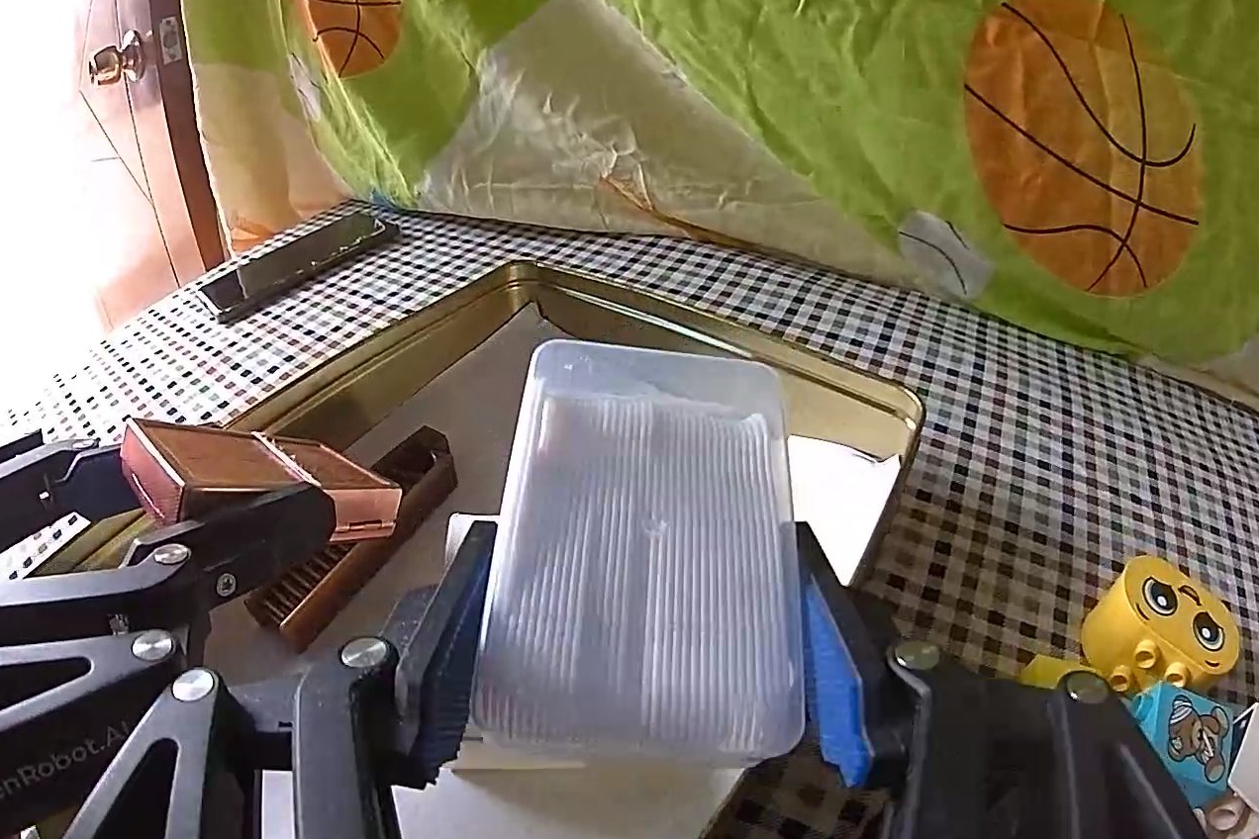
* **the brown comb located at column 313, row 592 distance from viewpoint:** 16.2 cm.
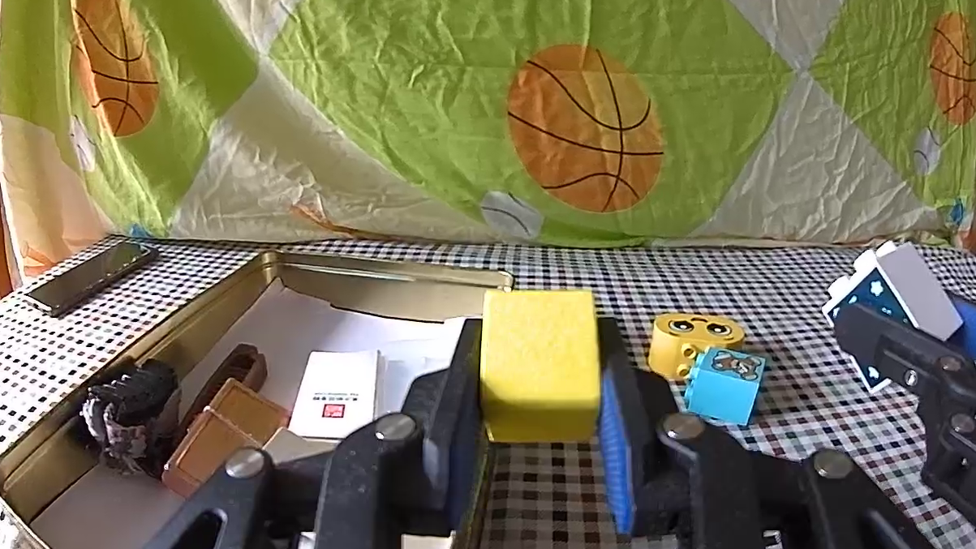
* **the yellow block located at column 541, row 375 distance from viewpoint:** 9.6 cm.
